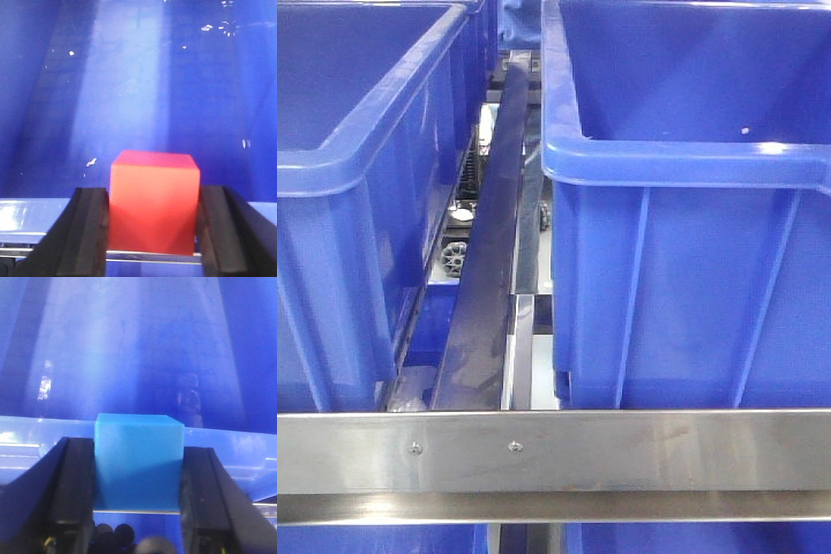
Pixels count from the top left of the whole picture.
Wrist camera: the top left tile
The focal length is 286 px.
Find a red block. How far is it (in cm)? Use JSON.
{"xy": [155, 201], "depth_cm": 10.2}
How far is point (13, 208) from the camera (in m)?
0.184
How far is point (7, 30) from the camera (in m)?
0.398
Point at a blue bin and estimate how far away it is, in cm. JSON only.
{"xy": [18, 212], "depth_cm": 18.2}
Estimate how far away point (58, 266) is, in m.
0.070
